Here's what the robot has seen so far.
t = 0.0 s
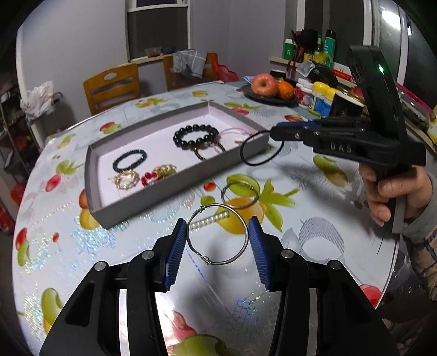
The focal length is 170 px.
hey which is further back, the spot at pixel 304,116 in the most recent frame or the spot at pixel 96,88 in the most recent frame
the spot at pixel 96,88 in the most recent frame

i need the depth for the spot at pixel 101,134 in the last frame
0.36 m

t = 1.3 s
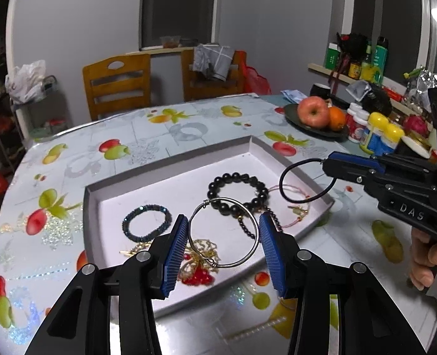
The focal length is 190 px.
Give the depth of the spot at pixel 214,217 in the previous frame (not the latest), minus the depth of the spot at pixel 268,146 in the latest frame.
-0.12 m

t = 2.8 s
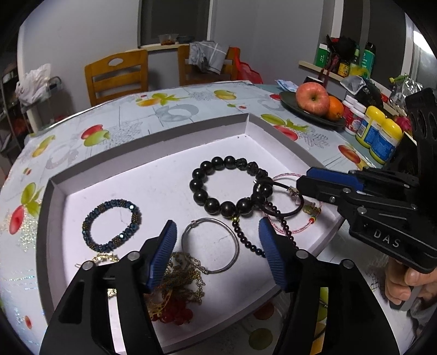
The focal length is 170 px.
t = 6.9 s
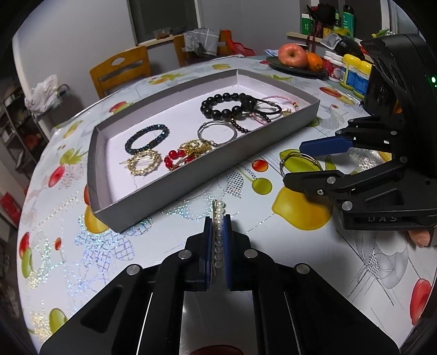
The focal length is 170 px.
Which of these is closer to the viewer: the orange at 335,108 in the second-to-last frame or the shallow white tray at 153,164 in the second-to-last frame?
the shallow white tray

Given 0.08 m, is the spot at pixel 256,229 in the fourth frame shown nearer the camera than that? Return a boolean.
false

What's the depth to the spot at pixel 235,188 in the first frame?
0.23 m

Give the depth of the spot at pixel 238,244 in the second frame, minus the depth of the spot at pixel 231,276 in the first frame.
0.07 m

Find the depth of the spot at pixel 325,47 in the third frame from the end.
0.75 m

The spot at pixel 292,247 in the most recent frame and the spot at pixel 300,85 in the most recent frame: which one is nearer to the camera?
the spot at pixel 292,247 in the most recent frame

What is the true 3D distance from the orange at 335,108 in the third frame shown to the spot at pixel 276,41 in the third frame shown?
0.94 m

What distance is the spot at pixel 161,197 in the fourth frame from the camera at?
0.13 m

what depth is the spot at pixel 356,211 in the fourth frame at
0.07 m

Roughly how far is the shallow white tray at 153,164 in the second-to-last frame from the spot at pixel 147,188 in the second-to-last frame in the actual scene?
0.04 m

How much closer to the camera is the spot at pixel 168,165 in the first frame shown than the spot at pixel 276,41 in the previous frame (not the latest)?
0.57 m

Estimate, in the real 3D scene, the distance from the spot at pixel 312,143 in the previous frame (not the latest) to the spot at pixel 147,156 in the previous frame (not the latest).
0.28 m

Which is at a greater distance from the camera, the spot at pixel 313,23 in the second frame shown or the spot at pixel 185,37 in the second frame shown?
the spot at pixel 185,37 in the second frame shown

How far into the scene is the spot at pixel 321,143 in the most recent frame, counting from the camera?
0.15 m

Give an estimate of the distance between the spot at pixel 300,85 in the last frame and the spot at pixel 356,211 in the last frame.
0.37 m

